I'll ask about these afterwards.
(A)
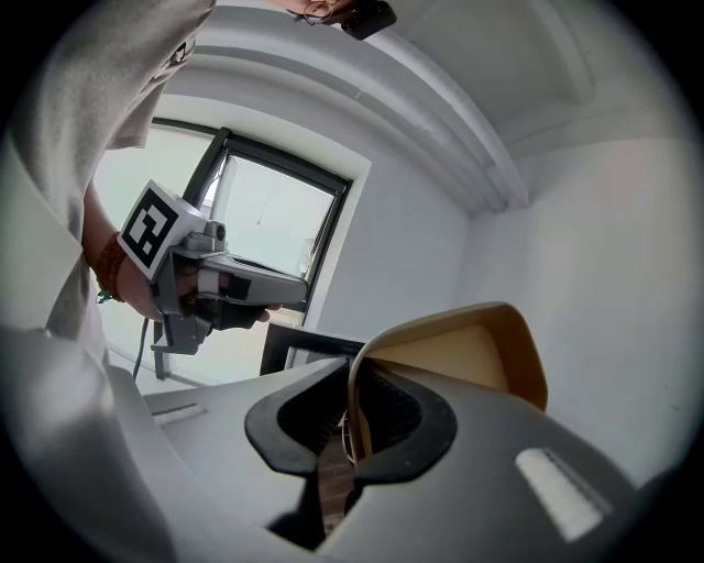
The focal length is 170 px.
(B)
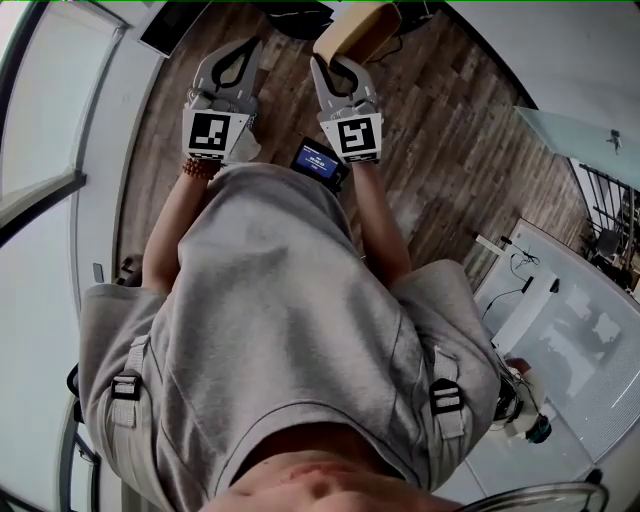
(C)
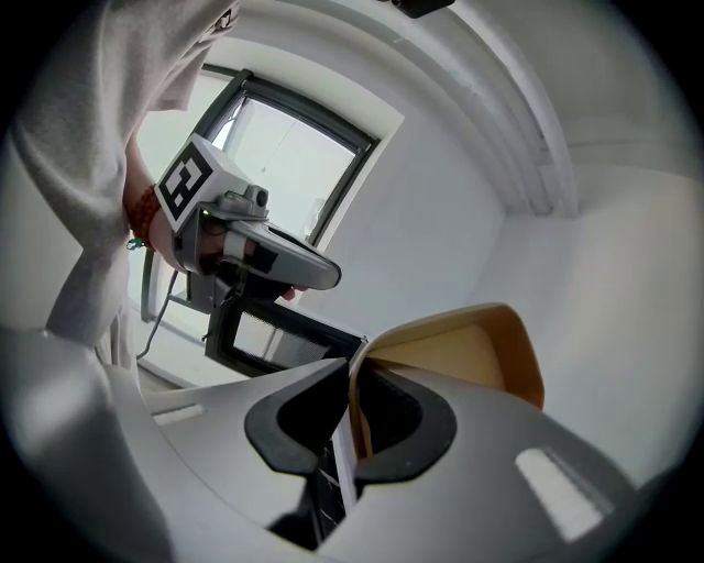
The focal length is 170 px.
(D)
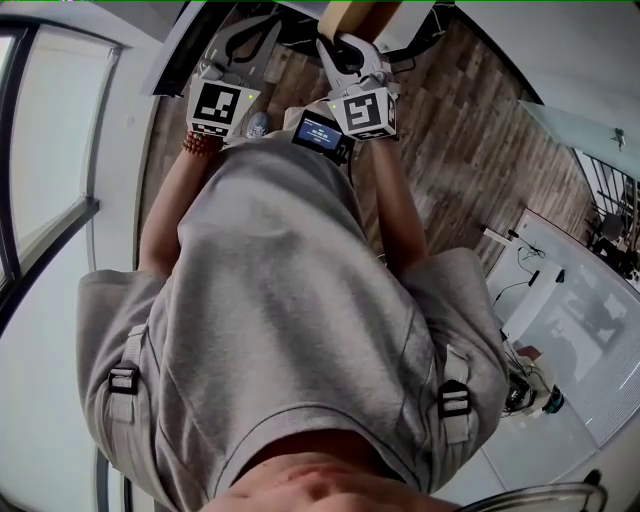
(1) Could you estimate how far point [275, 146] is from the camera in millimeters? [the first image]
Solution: 845
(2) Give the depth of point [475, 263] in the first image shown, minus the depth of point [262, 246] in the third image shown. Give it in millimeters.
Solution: 990
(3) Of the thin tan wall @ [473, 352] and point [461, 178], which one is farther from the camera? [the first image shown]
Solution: point [461, 178]
